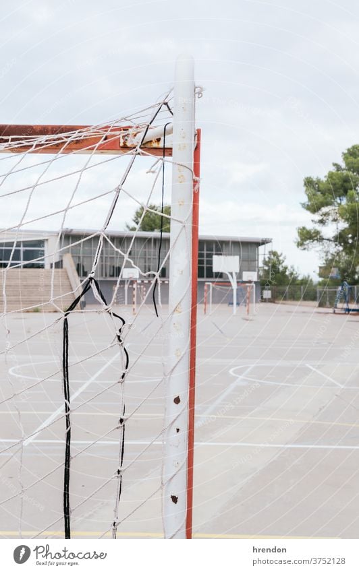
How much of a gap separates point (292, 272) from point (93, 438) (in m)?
14.9

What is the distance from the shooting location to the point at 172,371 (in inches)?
80.4

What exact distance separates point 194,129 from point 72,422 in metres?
4.42

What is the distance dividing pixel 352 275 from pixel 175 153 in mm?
25424

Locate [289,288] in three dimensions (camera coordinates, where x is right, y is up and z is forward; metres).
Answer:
(6.81, -0.12, 33.19)

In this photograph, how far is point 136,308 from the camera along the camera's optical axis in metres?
23.2

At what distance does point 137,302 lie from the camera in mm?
28156

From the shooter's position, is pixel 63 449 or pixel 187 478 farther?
pixel 63 449

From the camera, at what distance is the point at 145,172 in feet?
7.48

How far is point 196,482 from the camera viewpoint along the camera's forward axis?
13.2 ft

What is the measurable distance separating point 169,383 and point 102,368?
24.9ft

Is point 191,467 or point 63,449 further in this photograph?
point 63,449

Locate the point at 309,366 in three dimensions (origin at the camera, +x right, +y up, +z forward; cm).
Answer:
(233, -145, 963)

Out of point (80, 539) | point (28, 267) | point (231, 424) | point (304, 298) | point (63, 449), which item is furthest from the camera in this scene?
point (304, 298)

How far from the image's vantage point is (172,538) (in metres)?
2.07

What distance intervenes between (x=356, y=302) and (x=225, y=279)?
26.9 ft

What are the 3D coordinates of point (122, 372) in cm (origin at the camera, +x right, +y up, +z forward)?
(-23, -35, 217)

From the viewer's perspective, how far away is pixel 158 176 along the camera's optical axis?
231cm

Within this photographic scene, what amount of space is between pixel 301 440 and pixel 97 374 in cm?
454

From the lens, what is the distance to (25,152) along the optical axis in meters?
2.51

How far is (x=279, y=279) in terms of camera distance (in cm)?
2770

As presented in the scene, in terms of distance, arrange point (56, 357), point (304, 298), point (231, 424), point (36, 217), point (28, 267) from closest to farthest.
1. point (36, 217)
2. point (231, 424)
3. point (56, 357)
4. point (28, 267)
5. point (304, 298)

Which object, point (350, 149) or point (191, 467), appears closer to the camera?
point (191, 467)
